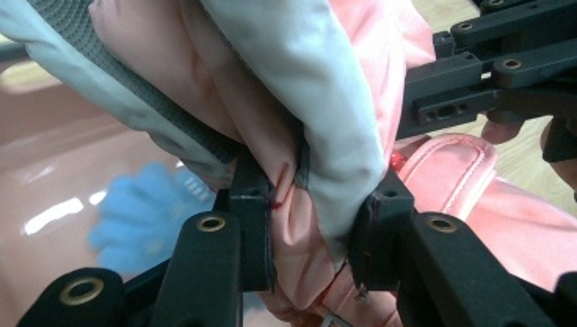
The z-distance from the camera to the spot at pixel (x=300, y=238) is 0.086 m.
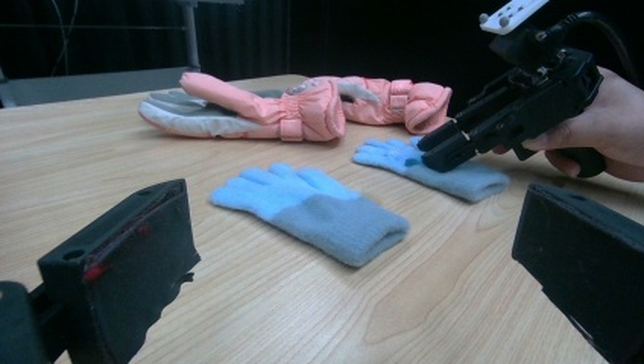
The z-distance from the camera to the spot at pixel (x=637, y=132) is 0.241 m.
